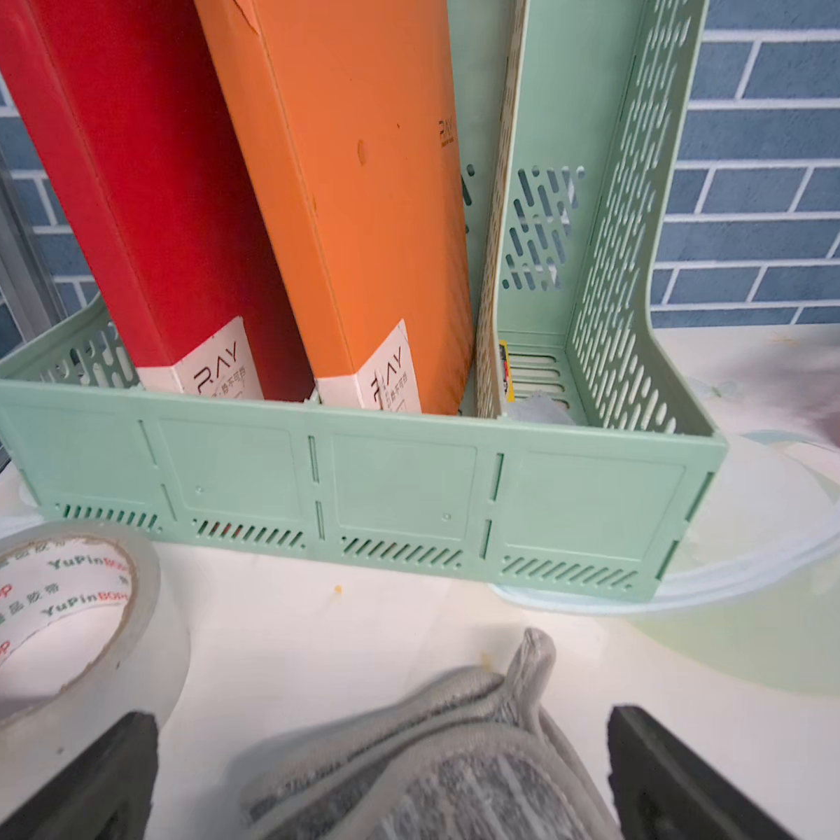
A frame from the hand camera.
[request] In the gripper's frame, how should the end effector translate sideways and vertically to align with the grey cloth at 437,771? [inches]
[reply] 0.7 inches to the right, then 2.9 inches down
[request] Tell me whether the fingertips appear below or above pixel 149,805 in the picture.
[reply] above
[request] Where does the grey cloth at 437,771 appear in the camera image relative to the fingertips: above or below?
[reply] below
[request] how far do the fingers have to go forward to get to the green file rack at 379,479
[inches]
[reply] 4.5 inches
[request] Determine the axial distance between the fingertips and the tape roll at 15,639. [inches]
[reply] 3.2 inches
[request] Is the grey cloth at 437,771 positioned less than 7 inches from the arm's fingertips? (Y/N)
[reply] Y
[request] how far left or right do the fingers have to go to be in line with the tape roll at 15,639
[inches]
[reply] 6.3 inches to the left
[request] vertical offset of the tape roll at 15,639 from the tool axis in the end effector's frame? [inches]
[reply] 3.0 inches down
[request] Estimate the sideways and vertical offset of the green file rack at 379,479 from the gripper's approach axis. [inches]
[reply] 0.1 inches to the left, then 0.8 inches down
